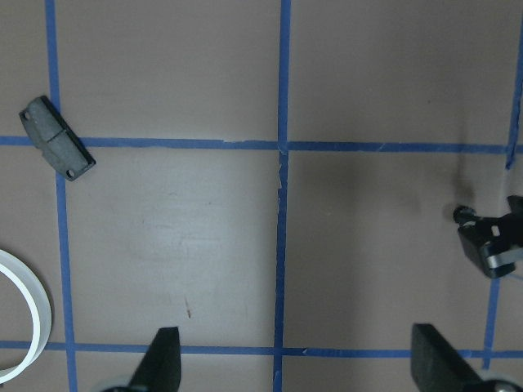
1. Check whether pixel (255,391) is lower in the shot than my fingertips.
yes
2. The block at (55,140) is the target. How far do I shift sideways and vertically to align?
0.231 m to the left / 0.090 m up
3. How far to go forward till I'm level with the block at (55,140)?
0.242 m
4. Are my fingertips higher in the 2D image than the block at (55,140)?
no
